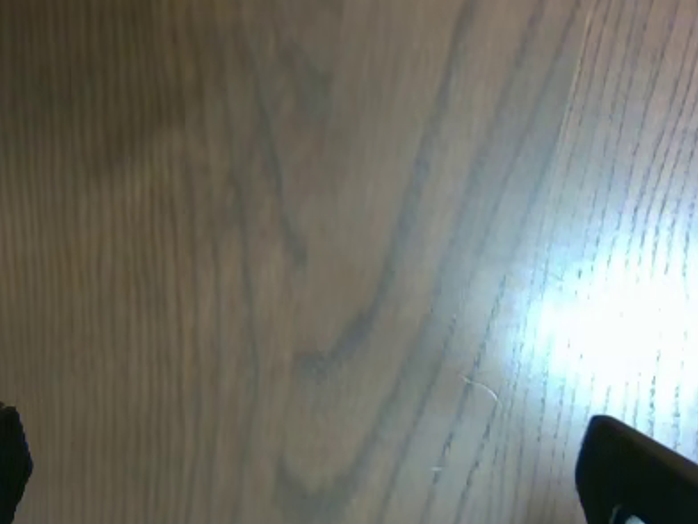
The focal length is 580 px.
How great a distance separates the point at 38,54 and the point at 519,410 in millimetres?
264

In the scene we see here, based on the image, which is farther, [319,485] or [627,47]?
[319,485]

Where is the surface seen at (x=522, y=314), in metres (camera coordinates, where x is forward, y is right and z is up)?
(0.264, 0.076, -0.023)

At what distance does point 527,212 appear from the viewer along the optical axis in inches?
9.97

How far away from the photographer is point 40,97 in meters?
0.23

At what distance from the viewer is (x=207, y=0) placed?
227 millimetres

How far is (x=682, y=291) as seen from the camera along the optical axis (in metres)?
0.26

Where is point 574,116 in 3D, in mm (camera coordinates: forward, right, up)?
(245, 92, 60)

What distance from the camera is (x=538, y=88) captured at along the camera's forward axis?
0.792 ft

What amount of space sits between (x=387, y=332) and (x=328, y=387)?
3.8 centimetres

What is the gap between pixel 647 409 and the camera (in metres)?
0.28

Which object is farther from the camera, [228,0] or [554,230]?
[554,230]

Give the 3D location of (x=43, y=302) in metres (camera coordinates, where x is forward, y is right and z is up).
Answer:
(0.254, -0.141, -0.019)

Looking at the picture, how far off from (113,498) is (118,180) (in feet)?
0.52

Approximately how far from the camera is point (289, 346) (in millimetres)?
263

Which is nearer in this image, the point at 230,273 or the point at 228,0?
the point at 228,0

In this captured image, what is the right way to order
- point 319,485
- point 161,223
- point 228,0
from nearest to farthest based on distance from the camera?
1. point 228,0
2. point 161,223
3. point 319,485

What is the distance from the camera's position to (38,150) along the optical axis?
0.780 ft

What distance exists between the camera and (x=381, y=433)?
27.5cm

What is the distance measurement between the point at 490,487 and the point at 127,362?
18.2 cm

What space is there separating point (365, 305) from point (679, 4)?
17.4 cm

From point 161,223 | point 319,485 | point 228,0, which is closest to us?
point 228,0

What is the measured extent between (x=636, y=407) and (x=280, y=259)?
17.6 cm
